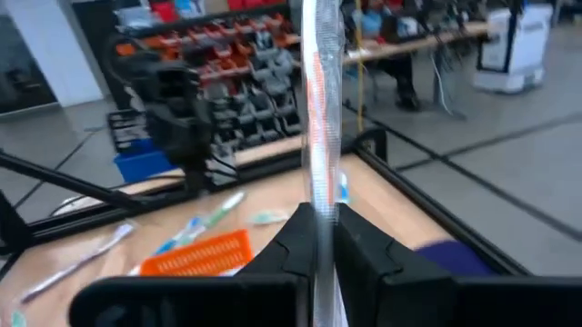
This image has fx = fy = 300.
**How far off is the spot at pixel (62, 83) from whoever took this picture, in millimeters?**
4440

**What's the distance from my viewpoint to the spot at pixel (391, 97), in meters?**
3.493

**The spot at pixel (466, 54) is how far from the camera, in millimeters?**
2776

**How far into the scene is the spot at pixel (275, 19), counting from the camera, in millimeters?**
2020

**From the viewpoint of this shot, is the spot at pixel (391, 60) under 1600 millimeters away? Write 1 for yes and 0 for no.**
0

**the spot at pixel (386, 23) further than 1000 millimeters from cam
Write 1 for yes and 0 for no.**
1

